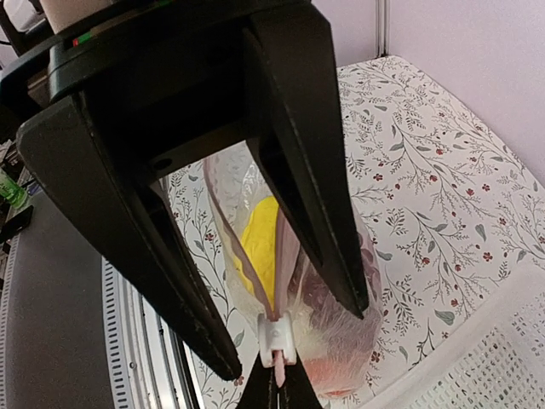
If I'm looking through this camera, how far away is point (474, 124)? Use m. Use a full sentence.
The range from the camera to point (474, 124) is 0.527 meters.
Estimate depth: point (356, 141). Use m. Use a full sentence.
Point (356, 141) is at a depth of 0.556 meters.
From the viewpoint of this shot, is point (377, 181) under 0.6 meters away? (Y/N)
Y.
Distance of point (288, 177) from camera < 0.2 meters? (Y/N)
Y.
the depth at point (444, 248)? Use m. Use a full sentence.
The distance from the camera to point (444, 248) is 0.392 meters.
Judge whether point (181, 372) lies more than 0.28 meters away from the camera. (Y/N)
Y.
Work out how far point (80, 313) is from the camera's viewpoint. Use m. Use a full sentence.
From the lens, point (80, 313) is about 0.430 meters away.
